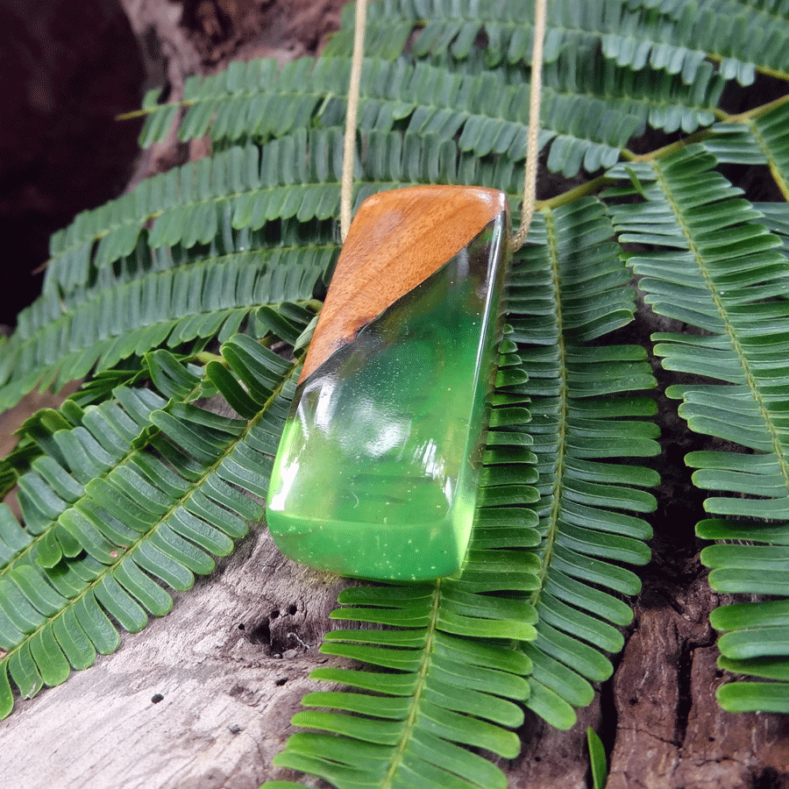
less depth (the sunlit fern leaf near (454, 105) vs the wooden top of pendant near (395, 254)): the wooden top of pendant
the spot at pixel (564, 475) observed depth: 11.4 cm
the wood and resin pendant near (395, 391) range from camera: 11.2 cm
